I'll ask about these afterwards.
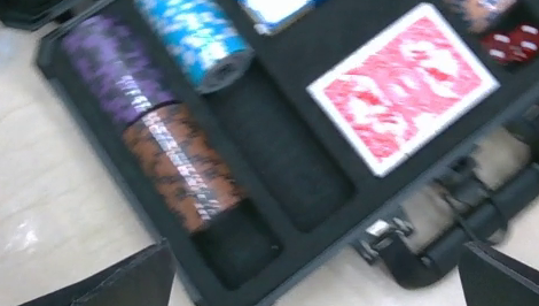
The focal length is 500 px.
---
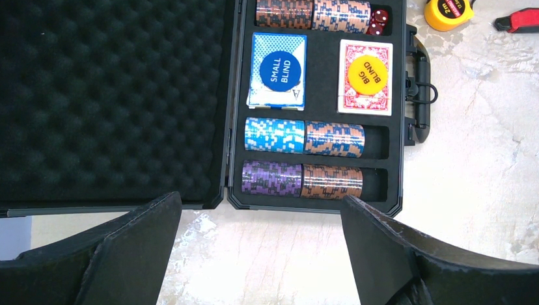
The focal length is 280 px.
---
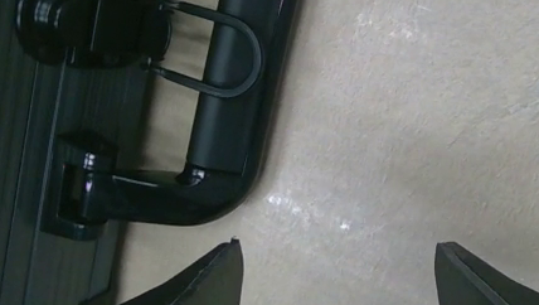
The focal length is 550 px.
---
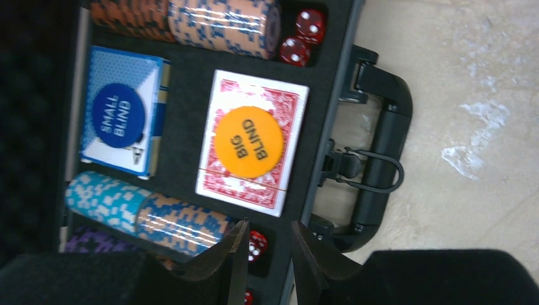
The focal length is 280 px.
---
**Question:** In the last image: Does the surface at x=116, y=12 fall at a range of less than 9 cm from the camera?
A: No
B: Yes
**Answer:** A

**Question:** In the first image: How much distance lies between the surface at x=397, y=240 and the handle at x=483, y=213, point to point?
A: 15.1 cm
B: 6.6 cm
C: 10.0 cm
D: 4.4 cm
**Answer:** B

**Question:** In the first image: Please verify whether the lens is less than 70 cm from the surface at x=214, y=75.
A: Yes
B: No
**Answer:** A

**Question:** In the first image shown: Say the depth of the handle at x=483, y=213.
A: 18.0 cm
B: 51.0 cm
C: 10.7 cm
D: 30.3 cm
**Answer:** D

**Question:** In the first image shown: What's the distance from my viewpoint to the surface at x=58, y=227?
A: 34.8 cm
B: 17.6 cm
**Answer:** A

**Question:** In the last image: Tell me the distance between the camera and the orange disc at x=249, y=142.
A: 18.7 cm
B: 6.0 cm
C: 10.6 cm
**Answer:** A

